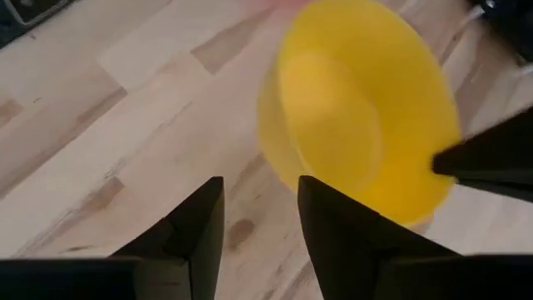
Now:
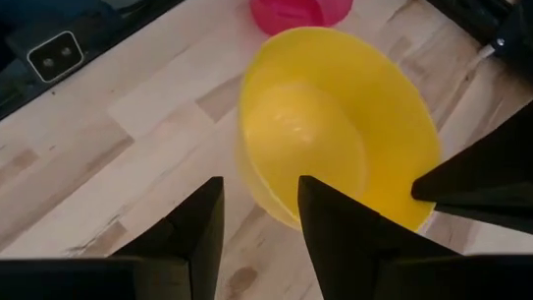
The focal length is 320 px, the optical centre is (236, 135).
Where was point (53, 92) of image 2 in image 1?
[33, 37]
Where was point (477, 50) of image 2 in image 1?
[467, 10]
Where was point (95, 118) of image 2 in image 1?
[83, 67]
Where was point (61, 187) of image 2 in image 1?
[51, 141]
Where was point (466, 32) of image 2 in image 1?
out of view
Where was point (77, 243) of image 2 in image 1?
[73, 199]
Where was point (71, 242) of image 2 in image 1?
[66, 198]
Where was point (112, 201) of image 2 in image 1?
[107, 155]
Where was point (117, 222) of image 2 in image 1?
[114, 178]
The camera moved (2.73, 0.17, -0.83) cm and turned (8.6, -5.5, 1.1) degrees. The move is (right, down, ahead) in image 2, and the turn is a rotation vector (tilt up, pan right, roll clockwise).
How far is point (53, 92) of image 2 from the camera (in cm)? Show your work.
In image 1: (33, 37)
Lens distortion: small
With the camera's turn undone = (33, 37) rotated by (-8.6, 5.5, -1.1) degrees = (78, 95)
Parallax in x = 78 - 53 = 25 px
Pixels from centre = 78 - 236 = -158 px
Depth = (focal length * move right - pixels from centre * move ahead) / parallax = (320 * 2.73 - (-158) * (-0.83)) / 25 = (873.6 - 131.14) / 25 = 742.46 / 25 = 29.7 cm
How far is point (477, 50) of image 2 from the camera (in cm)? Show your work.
In image 1: (467, 10)
Lens distortion: small
With the camera's turn undone = (467, 10) rotated by (-8.6, 5.5, -1.1) degrees = (502, 51)
Parallax in x = 502 - 477 = 25 px
Pixels from centre = 502 - 236 = 266 px
Depth = (focal length * move right - pixels from centre * move ahead) / parallax = (320 * 2.73 - 266 * (-0.83)) / 25 = (873.6 - (-220.78)) / 25 = 1094.38 / 25 = 43.8 cm
